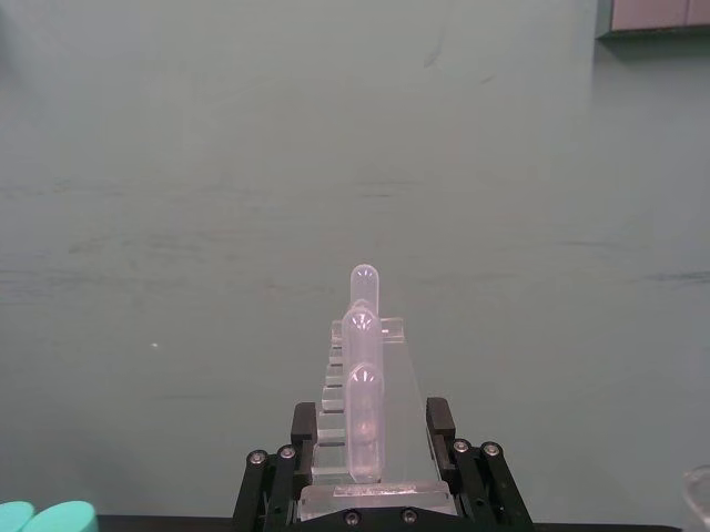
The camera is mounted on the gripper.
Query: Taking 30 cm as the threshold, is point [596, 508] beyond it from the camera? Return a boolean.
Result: true
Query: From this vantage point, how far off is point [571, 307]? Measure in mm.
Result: 616 mm
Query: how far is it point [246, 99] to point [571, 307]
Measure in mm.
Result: 533 mm
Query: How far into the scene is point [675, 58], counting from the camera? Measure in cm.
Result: 55.5 cm
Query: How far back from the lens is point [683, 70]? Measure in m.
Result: 0.557 m
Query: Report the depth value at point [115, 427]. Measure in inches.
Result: 27.4 in
